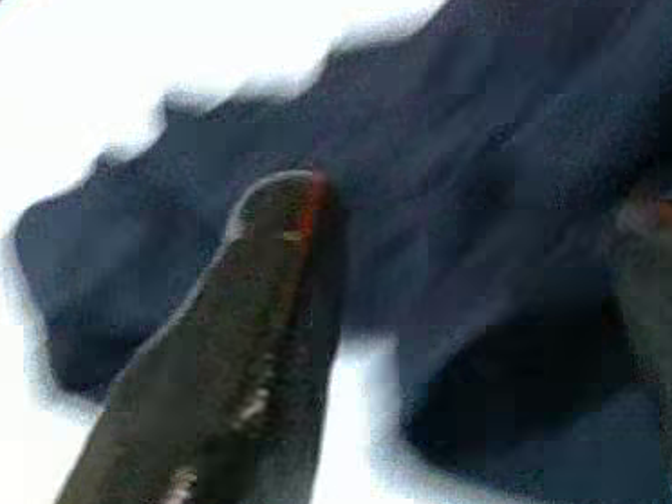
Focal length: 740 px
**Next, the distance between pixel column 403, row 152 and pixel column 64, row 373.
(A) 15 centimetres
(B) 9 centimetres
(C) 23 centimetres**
(A)

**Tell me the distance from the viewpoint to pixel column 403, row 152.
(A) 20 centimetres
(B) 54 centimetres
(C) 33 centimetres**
(A)

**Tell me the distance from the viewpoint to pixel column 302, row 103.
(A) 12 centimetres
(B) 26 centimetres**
(B)

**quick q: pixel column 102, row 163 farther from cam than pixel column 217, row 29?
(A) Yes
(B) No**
(B)

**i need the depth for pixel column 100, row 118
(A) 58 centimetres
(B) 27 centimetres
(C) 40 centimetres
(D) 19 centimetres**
(C)

